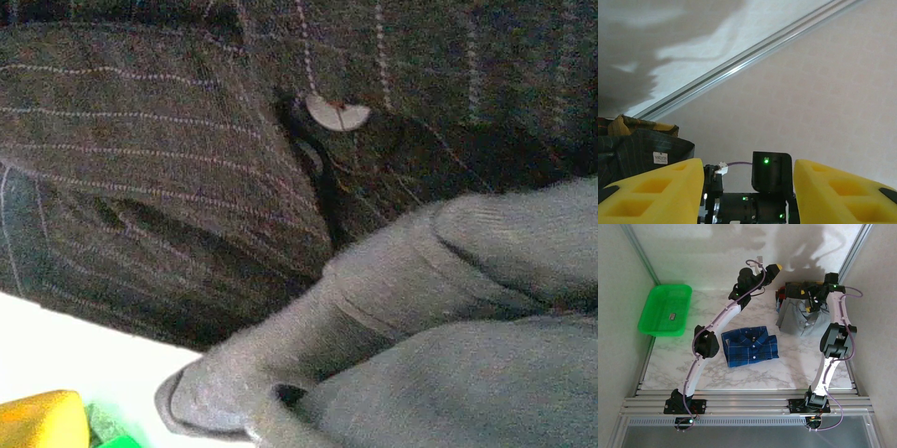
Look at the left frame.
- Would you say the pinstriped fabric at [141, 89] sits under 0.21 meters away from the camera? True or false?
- true
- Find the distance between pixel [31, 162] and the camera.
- roughly 0.121 meters
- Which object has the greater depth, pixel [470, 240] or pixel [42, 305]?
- pixel [42, 305]
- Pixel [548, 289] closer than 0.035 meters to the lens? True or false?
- false
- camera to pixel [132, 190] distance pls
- roughly 0.120 meters
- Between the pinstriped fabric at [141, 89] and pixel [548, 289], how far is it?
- roughly 0.083 meters
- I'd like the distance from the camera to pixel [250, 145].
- roughly 0.101 meters
